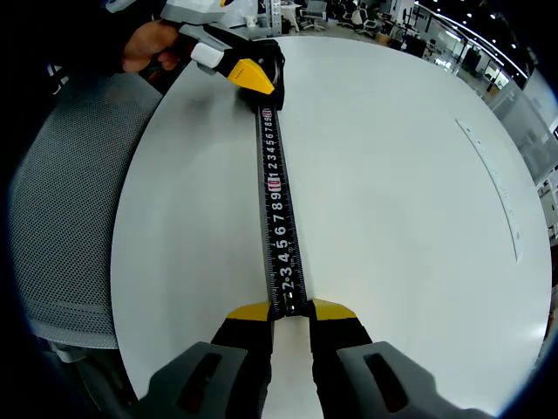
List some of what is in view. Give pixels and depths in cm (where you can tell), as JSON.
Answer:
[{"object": "case", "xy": [268, 59], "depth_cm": 14.9}, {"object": "tape", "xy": [277, 219], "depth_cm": 13.2}, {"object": "grey mesh chair", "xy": [74, 201]}]

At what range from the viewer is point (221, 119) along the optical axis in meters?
0.205

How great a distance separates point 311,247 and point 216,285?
8.1cm

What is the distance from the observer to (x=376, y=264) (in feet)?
0.440

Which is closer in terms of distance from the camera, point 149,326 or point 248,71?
point 149,326

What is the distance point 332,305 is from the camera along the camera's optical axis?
0.310 feet

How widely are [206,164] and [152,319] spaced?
0.167m

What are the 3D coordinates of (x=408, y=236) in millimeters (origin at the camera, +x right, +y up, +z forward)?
(112, -19, 141)

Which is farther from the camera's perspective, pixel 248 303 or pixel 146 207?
pixel 146 207

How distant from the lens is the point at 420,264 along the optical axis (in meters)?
0.130

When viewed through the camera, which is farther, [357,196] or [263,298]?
[357,196]

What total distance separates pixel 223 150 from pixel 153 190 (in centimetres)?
9.3

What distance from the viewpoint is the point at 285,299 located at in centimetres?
11.2

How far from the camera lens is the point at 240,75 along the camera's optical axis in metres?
0.143

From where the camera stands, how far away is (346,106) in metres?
0.208

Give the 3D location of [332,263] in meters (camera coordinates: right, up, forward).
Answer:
(0.037, -0.037, 0.136)

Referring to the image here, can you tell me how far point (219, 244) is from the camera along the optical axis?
0.145 metres

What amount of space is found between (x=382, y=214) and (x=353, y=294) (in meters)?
0.074
